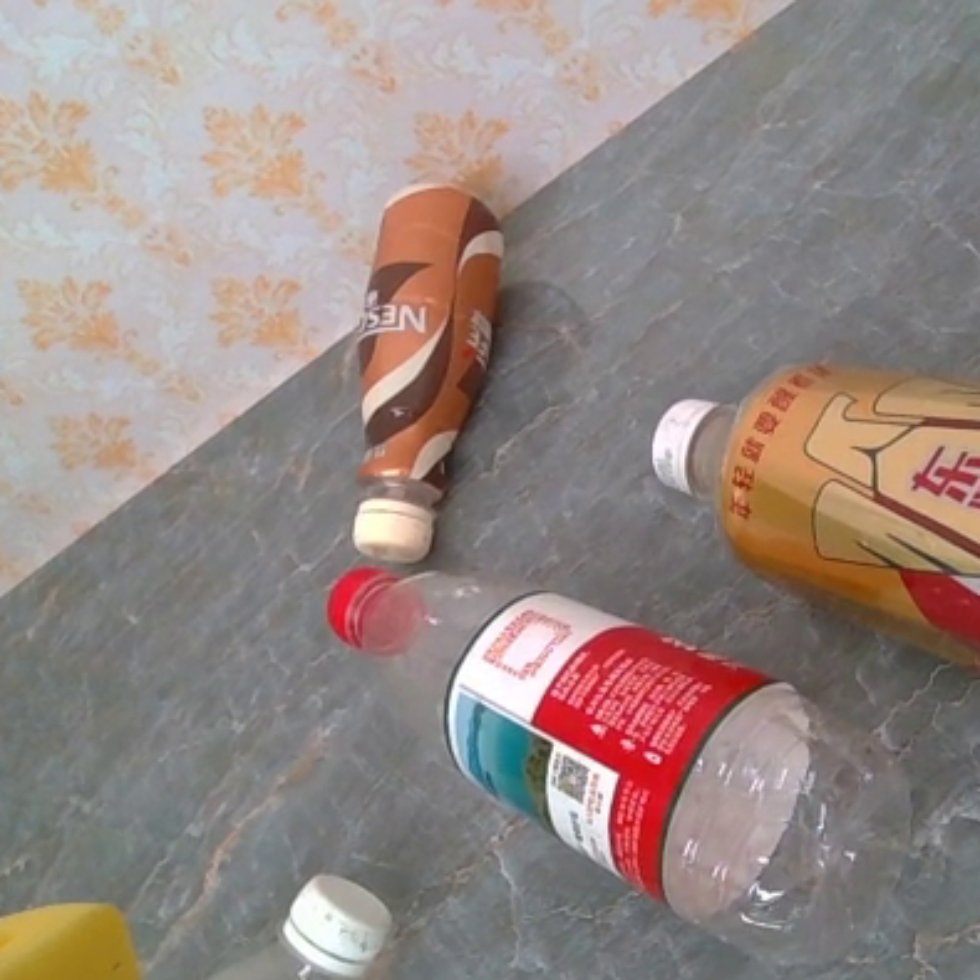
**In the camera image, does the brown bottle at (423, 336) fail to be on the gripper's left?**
No

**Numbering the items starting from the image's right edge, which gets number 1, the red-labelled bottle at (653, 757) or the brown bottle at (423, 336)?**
The red-labelled bottle

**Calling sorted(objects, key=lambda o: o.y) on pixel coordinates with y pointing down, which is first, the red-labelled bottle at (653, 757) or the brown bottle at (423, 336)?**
The brown bottle

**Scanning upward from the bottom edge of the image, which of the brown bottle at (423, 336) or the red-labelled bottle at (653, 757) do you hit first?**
The red-labelled bottle

